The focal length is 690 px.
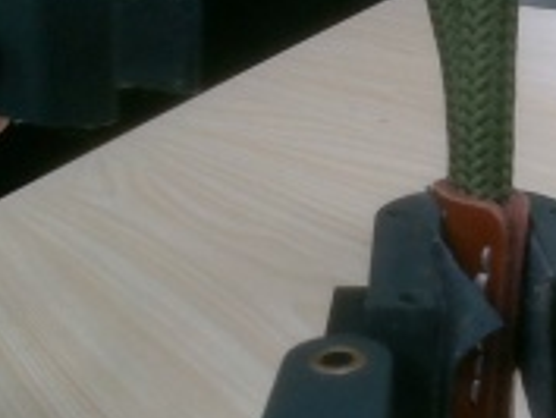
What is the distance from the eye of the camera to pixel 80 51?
125 millimetres

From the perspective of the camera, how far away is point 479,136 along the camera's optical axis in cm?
7.5

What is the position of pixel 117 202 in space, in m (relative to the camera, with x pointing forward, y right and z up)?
(0.463, -0.099, 0.004)

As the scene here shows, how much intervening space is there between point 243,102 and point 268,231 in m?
0.183

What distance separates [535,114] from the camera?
15.84 inches

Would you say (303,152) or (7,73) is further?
(303,152)

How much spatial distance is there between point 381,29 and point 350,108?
14.3 centimetres

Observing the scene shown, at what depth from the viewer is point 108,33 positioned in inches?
5.11

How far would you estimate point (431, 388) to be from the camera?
72mm

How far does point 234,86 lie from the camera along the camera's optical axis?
574mm

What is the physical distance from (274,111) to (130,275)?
178 mm

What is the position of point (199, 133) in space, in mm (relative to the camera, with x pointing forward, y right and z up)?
(516, -54, 55)

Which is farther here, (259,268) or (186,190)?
(186,190)

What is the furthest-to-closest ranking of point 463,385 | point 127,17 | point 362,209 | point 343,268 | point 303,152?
point 303,152 > point 362,209 > point 343,268 > point 127,17 > point 463,385

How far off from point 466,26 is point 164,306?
0.300 metres

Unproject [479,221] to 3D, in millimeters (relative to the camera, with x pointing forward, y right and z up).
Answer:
(78, 24, -1)

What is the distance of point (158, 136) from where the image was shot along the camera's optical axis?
53.2cm

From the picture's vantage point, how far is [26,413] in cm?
32.5

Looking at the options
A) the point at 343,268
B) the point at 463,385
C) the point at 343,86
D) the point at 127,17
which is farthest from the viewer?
the point at 343,86

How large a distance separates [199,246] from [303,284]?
0.080m

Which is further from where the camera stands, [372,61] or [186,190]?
[372,61]

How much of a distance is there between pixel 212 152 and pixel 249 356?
0.207 meters

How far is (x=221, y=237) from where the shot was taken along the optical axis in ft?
1.289
